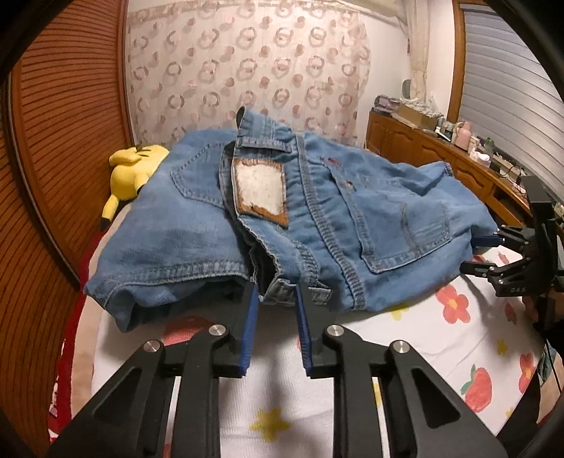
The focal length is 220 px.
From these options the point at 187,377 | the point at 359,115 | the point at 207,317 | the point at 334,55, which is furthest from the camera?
the point at 359,115

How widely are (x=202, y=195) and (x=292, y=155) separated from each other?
9.7cm

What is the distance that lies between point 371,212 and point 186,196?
175mm

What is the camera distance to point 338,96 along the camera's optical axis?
65.15 inches

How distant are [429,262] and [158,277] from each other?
0.24 m

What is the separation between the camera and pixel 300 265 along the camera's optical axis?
13.4 centimetres

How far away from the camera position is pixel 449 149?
105.3 cm

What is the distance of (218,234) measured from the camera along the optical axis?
14.8cm

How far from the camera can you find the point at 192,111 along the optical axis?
154.2 centimetres

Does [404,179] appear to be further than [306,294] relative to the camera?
Yes

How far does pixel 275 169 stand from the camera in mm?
198

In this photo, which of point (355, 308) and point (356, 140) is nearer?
point (355, 308)

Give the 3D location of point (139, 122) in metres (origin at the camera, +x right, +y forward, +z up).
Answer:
(-1.230, 1.466, 1.034)

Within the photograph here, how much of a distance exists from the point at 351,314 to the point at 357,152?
0.22 m

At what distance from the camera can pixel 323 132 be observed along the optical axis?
1.88 meters

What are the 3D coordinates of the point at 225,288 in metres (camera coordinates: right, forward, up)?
(-0.037, 0.149, -0.035)

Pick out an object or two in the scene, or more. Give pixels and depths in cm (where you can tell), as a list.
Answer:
- white flower-print sheet (423, 338): 14.1 cm
- brown slatted wall (63, 141)
- patterned curtain (247, 70): 141.6 cm
- wooden dresser (441, 155): 114.4 cm
- yellow plush toy (132, 173): 64.5 cm

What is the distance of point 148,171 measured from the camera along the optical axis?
0.68 meters
